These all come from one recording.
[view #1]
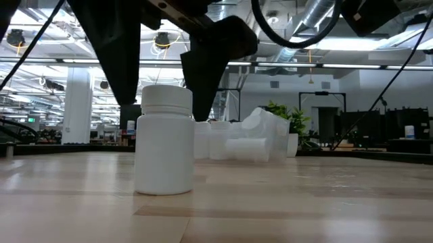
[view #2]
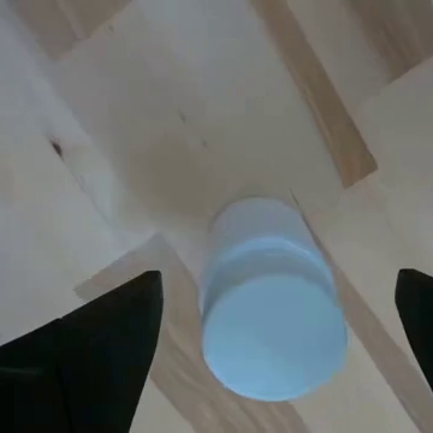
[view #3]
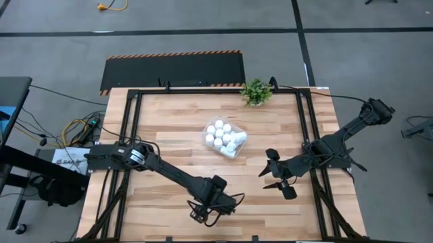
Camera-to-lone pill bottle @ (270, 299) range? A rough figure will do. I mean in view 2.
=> 4 inches
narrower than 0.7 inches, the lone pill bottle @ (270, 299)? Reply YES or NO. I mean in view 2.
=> NO
